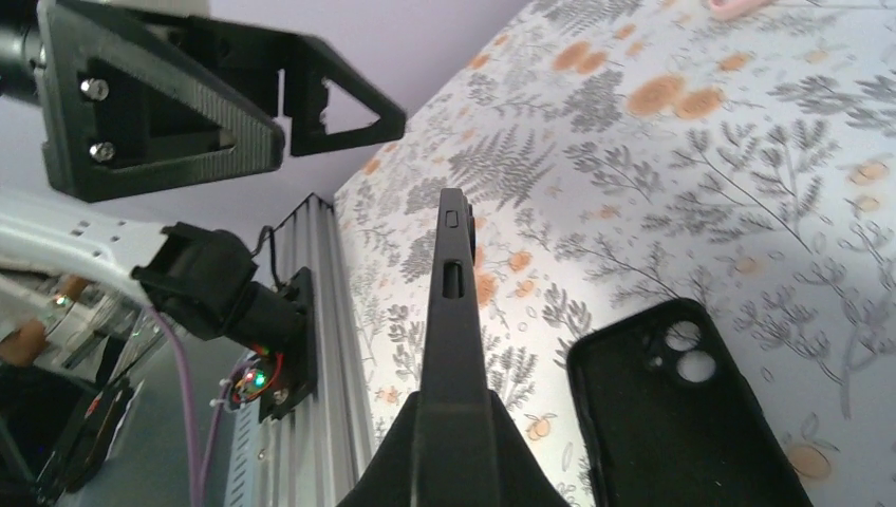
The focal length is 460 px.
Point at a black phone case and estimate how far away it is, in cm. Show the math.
Position in the image: (683, 446)
Opposite edges: (591, 468), (754, 397)
Size in the image = √((754 − 591)² + (468 − 397)²) = 178 px
Real size ≈ 7.7 cm
Depth = focal length × real size / size in the image = 460 × 7.7 / 178 = 19.9 cm
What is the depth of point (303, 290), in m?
0.522
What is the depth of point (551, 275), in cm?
30.6
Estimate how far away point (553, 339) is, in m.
0.275
